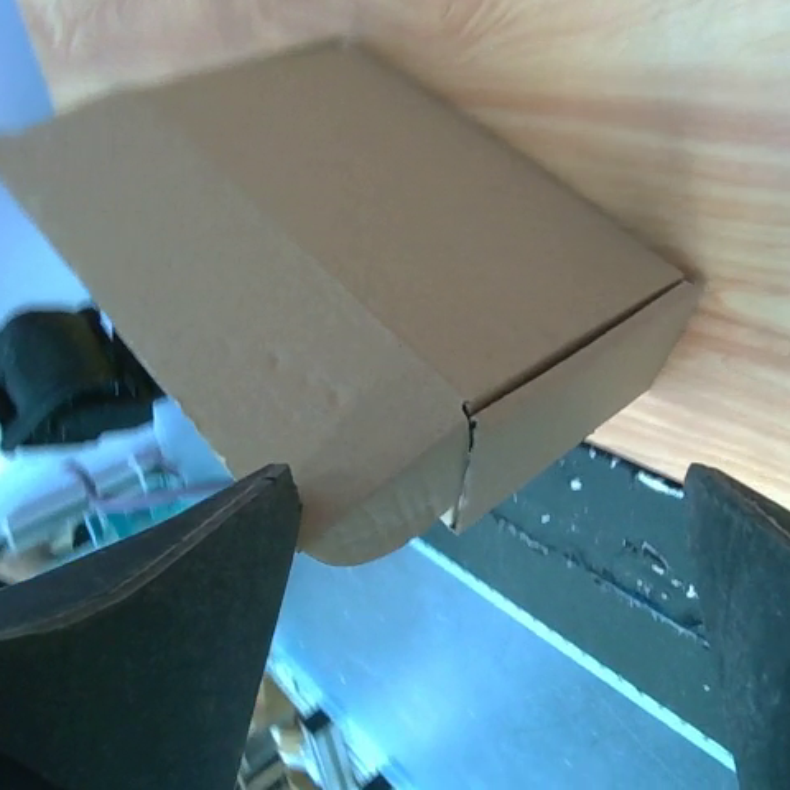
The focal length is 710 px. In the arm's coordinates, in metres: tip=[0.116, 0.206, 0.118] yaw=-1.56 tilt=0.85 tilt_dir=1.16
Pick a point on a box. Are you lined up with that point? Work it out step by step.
Box: pixel (397, 316)
Spot straight below the gripper: (732, 313)
Error right in the image ≈ -0.047 m
Error up in the image ≈ 0.014 m
Image right, in the arm's axes = (cos(yaw), sin(yaw)) = (cos(-1.56), sin(-1.56)) = (0.011, -1.000)
Image up, in the arm's axes = (-sin(yaw), cos(yaw)) = (1.000, 0.011)
Move = error right · image right + error up · image up = -0.047 · (0.011, -1.000) + 0.014 · (1.000, 0.011) = (0.013, 0.047) m
Goal = tip + move = (0.116, 0.206) + (0.013, 0.047) = (0.129, 0.253) m
Distance to move = √(0.013² + 0.047²) = 0.049 m
Lined up (within 0.02 m)? 0.049 ≥ 0.02, so no
